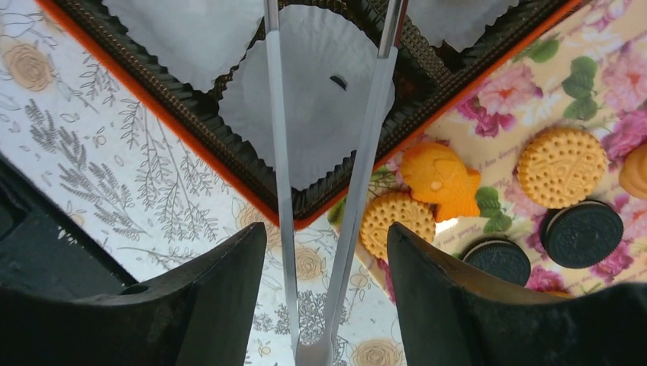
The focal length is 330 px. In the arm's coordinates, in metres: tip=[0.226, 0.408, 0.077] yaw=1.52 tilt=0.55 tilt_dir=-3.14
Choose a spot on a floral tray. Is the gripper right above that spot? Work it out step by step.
Floral tray: at (490, 123)
Going straight down, the gripper lands at: (326, 210)
Error right in the image ~ 0.097 m
Error up in the image ~ 0.037 m
Image right, in the arm's axes = (cos(yaw), sin(yaw)) = (cos(1.52), sin(1.52)) = (0.051, 0.999)
Image up, in the arm's axes = (-sin(yaw), cos(yaw)) = (-0.999, 0.051)
Move = error right * image right + error up * image up = 0.097 * (0.051, 0.999) + 0.037 * (-0.999, 0.051) = (-0.032, 0.099) m
Target = tip + move = (0.226, 0.408) + (-0.032, 0.099) = (0.194, 0.507) m
Length of the move = sqrt((-0.032)**2 + 0.099**2) = 0.104 m
Lined up (within 0.02 m)? 0.104 >= 0.02, so no
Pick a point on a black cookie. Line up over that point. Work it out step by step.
Black cookie: at (583, 229)
Going straight down, the gripper lands at: (326, 210)
Error right in the image ~ 0.159 m
Error up in the image ~ -0.026 m
Image right, in the arm's axes = (cos(yaw), sin(yaw)) = (cos(1.52), sin(1.52)) = (0.051, 0.999)
Image up, in the arm's axes = (-sin(yaw), cos(yaw)) = (-0.999, 0.051)
Move = error right * image right + error up * image up = 0.159 * (0.051, 0.999) + (-0.026) * (-0.999, 0.051) = (0.034, 0.158) m
Target = tip + move = (0.226, 0.408) + (0.034, 0.158) = (0.260, 0.566) m
Length of the move = sqrt(0.034**2 + 0.158**2) = 0.162 m
Lined up before the move (within 0.02 m)? 0.162 >= 0.02, so no
